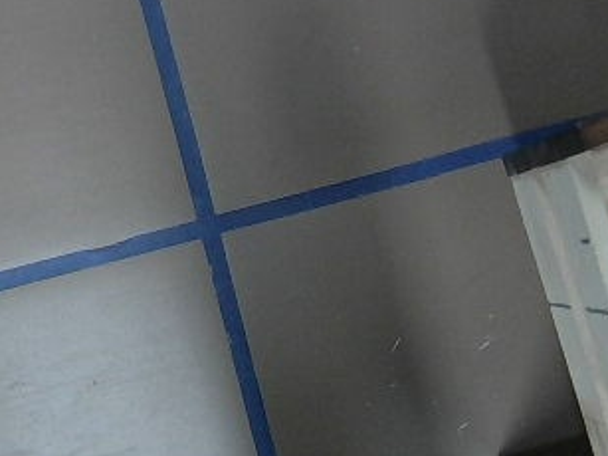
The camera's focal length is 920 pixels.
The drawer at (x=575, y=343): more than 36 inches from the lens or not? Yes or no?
no
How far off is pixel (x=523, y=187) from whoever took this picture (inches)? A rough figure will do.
Around 18 inches.
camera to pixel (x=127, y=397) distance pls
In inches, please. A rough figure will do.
Pixel (x=127, y=397) sits about 19 inches away.
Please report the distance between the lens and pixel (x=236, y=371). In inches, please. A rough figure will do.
Maybe 19 inches.
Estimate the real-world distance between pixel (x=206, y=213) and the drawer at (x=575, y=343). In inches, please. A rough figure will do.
Roughly 8 inches.
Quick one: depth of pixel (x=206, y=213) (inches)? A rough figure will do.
The depth is 19 inches.
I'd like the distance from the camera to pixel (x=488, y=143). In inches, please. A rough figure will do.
The depth is 20 inches.
